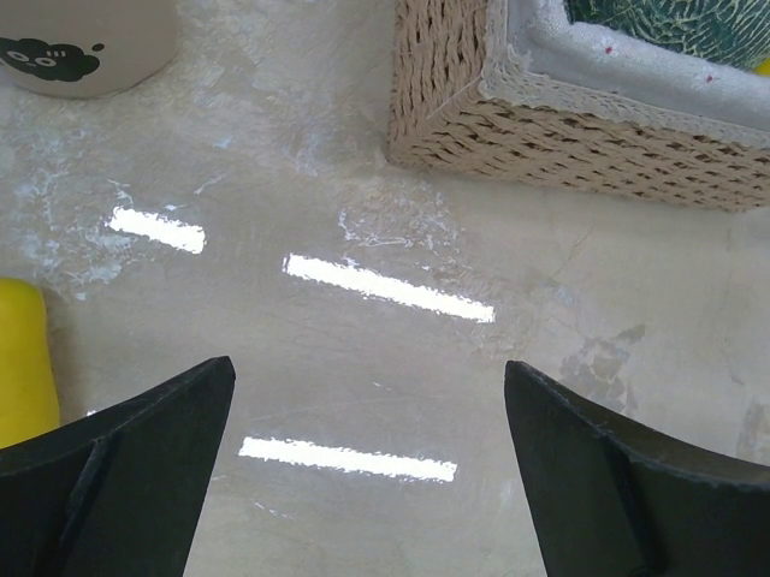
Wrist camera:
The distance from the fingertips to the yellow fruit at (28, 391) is 0.18 m.
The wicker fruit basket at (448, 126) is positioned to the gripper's right.
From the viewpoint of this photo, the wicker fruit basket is 0.25 m away.
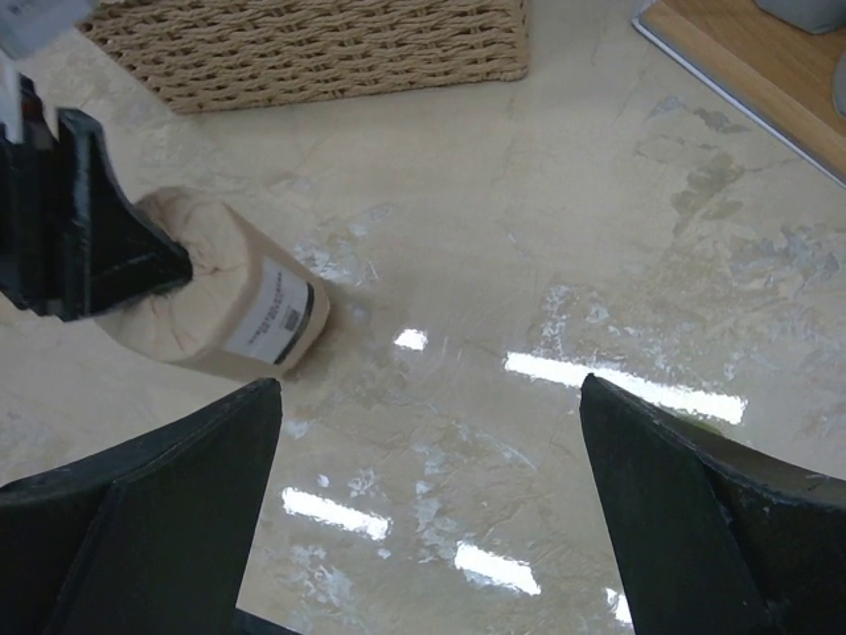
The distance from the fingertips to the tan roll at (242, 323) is 0.19 m.
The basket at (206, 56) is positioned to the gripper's left.
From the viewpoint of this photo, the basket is 0.42 m away.
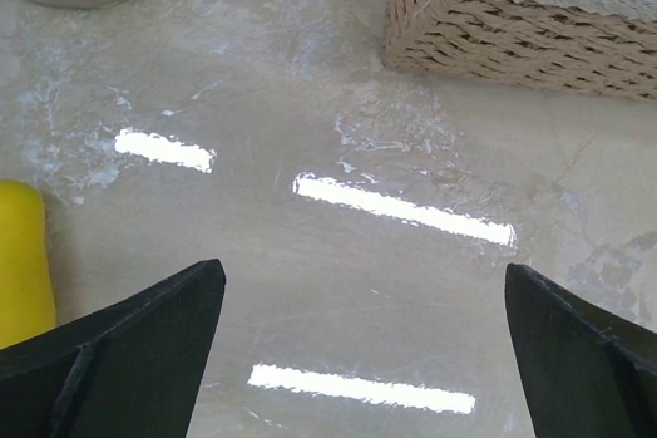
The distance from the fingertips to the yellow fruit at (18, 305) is 0.19 m.
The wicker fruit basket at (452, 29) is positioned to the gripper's right.
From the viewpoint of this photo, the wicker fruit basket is 0.27 m away.
